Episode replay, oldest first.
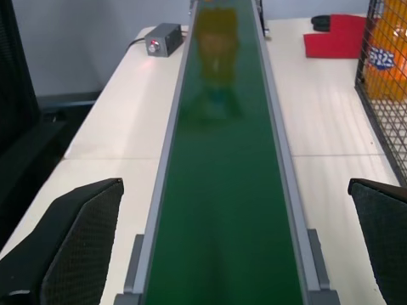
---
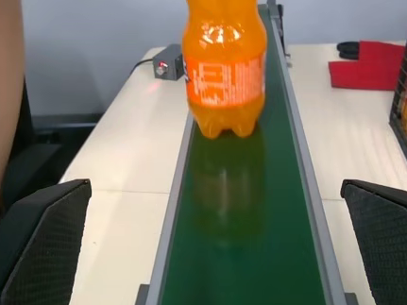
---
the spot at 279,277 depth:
7.4 in
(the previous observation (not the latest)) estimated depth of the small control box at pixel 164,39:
21.5 in
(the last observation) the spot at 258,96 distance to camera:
11.1 in
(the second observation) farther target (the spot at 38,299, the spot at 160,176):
The spot at 160,176
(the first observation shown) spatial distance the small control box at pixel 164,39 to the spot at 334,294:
18.8 in
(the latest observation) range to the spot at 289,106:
13.6 in
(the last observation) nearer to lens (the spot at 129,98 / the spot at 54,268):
The spot at 54,268
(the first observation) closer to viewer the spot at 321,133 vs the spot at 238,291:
The spot at 238,291
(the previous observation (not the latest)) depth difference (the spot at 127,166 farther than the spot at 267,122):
3.8 in
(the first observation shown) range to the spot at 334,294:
6.3 in
